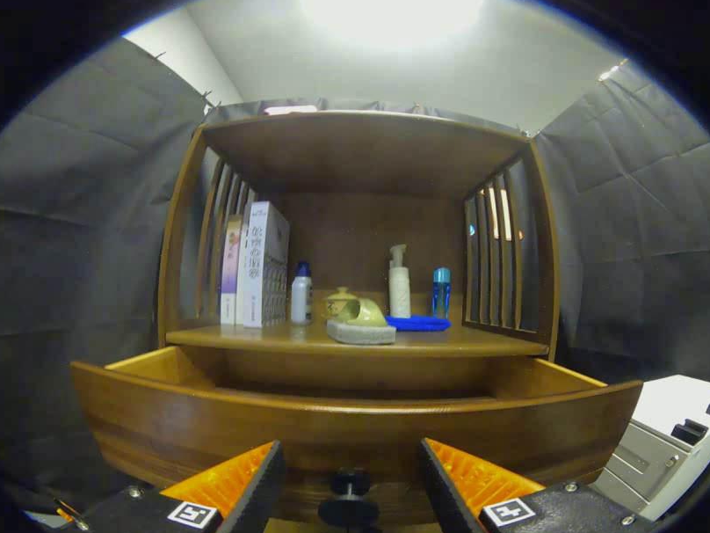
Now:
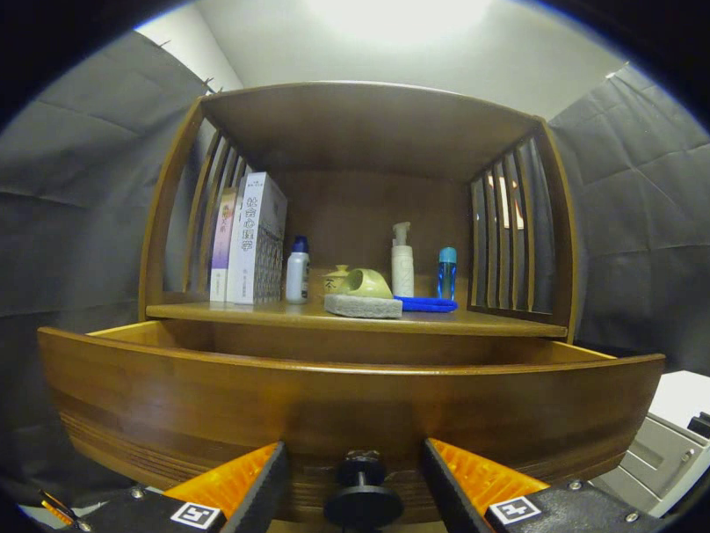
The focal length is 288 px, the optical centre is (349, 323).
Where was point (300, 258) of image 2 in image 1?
[303, 282]
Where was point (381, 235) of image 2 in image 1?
[379, 254]
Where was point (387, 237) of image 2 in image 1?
[384, 258]
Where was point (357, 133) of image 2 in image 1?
[353, 159]
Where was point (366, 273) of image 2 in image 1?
[363, 304]
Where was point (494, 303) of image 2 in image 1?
[485, 319]
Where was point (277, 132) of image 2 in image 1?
[277, 159]
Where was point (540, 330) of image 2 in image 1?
[524, 349]
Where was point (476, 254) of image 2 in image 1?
[469, 271]
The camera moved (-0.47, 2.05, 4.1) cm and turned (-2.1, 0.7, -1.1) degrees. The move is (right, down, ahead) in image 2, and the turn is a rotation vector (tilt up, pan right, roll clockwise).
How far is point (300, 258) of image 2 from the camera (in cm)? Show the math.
Match in image 1: (303, 282)
Lens distortion: too large to triangulate
Depth ≈ 48.2 cm
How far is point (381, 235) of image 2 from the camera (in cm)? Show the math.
Match in image 1: (379, 254)
Lens distortion: too large to triangulate
Depth ≈ 61.0 cm
